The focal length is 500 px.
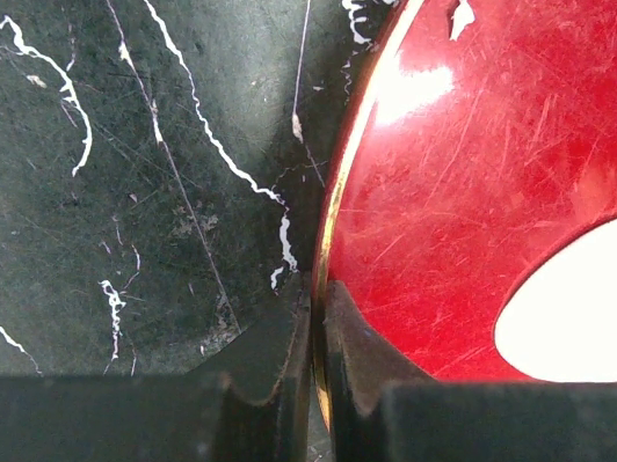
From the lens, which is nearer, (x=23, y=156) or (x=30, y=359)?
(x=23, y=156)

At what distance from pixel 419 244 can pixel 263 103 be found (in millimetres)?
62

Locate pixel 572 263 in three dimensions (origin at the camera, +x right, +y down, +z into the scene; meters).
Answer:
(0.091, 0.011, 0.169)

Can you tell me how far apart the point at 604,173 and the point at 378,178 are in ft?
0.258

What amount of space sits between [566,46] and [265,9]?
0.081m

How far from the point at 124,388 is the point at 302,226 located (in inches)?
4.27

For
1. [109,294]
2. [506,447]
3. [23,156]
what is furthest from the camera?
[109,294]

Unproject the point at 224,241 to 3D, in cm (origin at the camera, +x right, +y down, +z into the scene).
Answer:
(-2.3, 0.3, 13.7)

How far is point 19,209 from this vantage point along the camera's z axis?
0.119m

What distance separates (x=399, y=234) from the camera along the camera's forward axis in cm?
14.4

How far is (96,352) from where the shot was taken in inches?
5.65

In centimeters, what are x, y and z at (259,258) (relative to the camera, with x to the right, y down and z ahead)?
(-1.4, 0.8, 14.2)

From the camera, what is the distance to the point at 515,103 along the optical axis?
0.135m

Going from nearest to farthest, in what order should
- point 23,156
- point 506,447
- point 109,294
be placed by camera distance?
point 506,447, point 23,156, point 109,294

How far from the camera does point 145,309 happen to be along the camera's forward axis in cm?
14.1

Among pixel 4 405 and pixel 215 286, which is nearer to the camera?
pixel 4 405

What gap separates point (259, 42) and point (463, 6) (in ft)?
0.162

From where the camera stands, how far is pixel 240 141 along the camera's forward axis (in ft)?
0.409

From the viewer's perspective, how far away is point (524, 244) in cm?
16.1

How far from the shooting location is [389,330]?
161 millimetres

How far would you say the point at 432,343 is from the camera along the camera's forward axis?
0.170 m

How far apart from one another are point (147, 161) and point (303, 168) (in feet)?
0.127

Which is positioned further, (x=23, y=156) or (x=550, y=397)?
(x=23, y=156)
